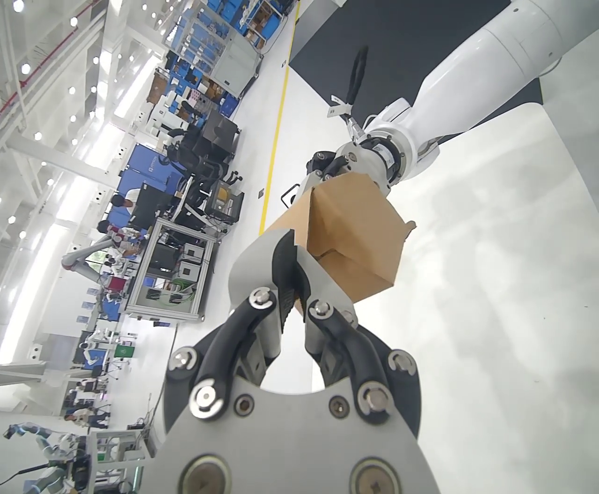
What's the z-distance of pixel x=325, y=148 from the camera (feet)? 6.8 ft
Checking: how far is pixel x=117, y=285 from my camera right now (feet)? 8.9 ft
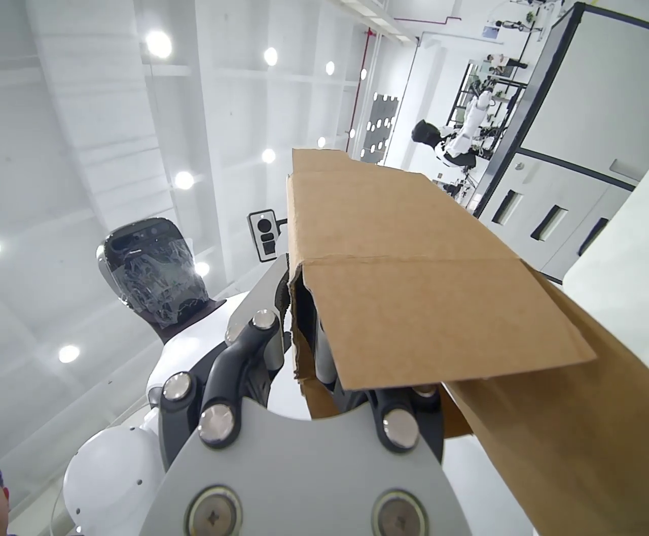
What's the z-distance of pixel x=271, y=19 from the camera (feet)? 10.8 ft
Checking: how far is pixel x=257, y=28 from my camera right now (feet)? 10.6 ft
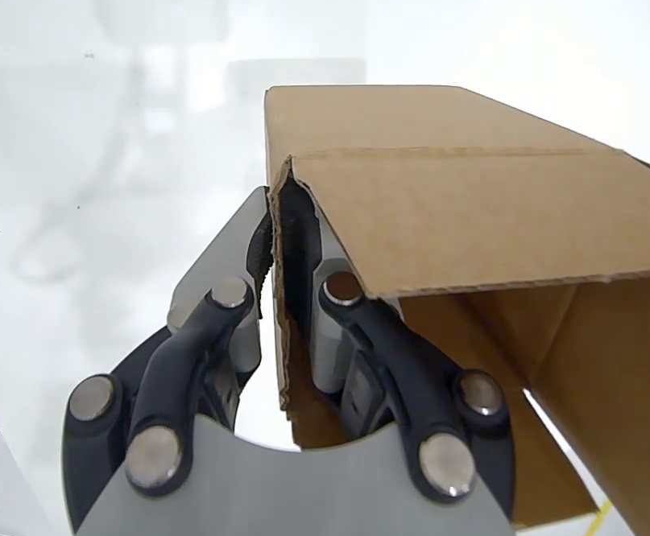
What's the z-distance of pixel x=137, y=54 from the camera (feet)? 0.7 ft
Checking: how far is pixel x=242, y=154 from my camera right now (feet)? 0.8 ft
